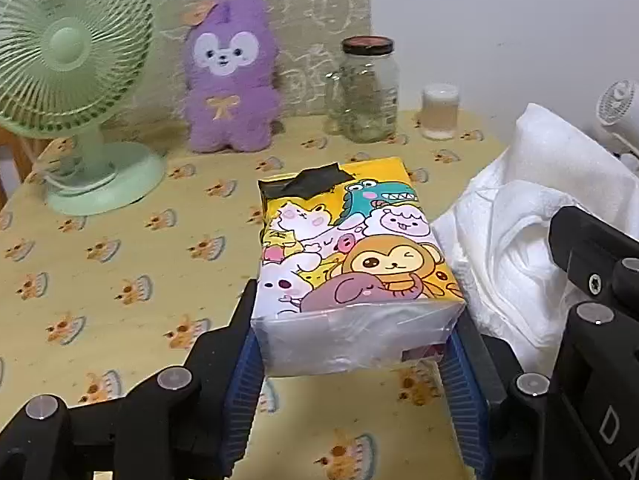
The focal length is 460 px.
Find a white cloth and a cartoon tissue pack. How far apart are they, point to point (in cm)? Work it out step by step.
White cloth: at (491, 234), depth: about 12.5 cm
Cartoon tissue pack: at (355, 281), depth: about 10.2 cm
Offset across the image: about 4.0 cm
Depth offset = 12.5 - 10.2 = 2.3 cm
Straight-line distance = sqrt(offset across the image^2 + depth offset^2) = sqrt(4.0^2 + 2.3^2) = 4.6 cm
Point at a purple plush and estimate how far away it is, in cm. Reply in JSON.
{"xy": [231, 103], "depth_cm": 59.4}
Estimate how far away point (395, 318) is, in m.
0.095
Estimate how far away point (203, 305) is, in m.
0.368
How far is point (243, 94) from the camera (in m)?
0.597
